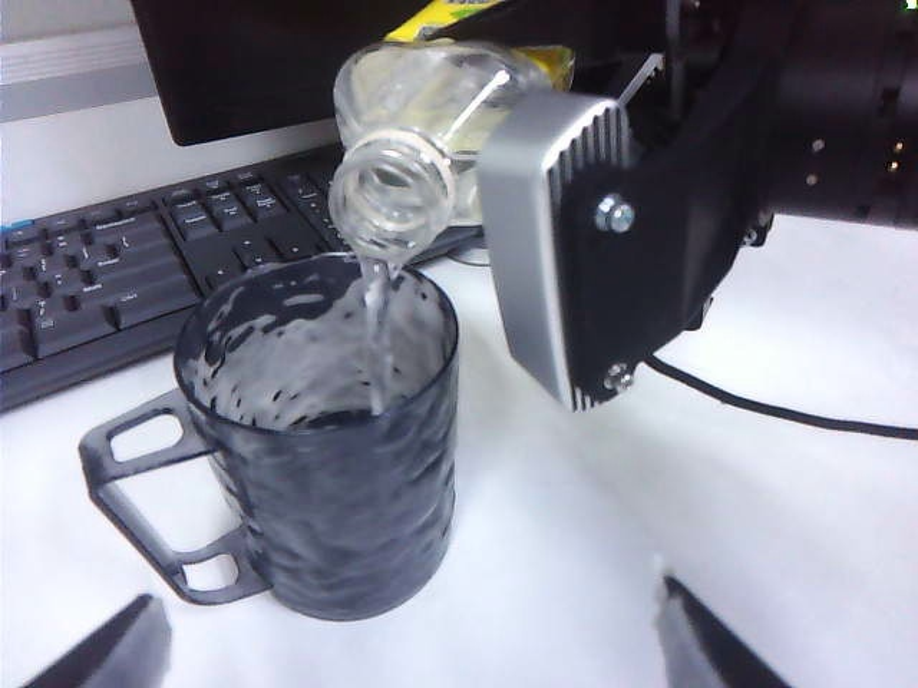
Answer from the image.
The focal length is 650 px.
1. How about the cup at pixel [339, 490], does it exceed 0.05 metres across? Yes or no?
yes
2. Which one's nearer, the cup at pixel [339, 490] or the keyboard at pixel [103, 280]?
cup
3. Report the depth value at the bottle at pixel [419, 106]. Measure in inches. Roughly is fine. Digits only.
6
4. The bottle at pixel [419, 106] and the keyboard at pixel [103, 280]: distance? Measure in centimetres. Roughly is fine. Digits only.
22
